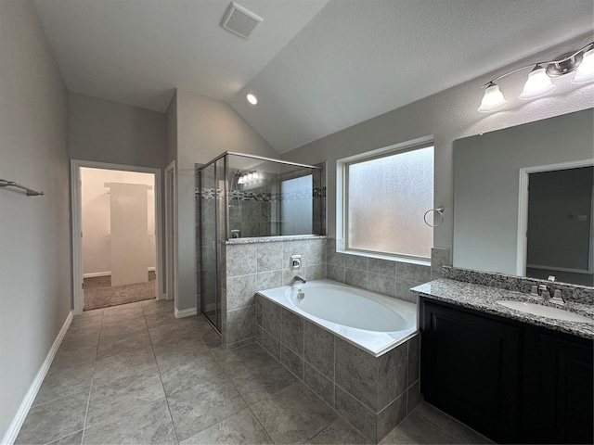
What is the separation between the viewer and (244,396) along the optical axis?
1721 mm

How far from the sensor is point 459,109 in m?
1.89

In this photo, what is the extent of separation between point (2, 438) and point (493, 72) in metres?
3.66

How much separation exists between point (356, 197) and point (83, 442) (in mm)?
2912

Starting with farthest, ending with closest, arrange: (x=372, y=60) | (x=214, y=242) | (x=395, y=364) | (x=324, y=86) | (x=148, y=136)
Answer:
(x=148, y=136) > (x=214, y=242) > (x=324, y=86) > (x=372, y=60) > (x=395, y=364)

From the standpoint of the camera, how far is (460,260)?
189cm

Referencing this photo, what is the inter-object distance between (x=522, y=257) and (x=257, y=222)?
2374mm

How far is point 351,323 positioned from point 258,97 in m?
2.84

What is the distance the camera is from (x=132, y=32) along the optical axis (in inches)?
84.2

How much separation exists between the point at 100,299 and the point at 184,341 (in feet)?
7.26

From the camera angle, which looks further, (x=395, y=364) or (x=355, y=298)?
(x=355, y=298)

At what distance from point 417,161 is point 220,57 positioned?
2.21m

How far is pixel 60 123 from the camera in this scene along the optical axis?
268 cm

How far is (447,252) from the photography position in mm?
1975

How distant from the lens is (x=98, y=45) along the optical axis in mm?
2311

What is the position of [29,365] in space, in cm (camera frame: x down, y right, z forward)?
(98, -183, 166)

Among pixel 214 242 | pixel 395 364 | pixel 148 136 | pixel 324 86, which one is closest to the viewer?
pixel 395 364

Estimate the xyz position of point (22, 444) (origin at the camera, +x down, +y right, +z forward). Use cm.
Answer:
(123, -152, 134)

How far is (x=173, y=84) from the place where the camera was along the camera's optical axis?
2932mm

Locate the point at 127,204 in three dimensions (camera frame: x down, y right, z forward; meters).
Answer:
(-0.35, -3.27, 4.68)

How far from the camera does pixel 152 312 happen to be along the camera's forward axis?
127 inches

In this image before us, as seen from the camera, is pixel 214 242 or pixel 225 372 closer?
pixel 225 372

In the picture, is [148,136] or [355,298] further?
[148,136]
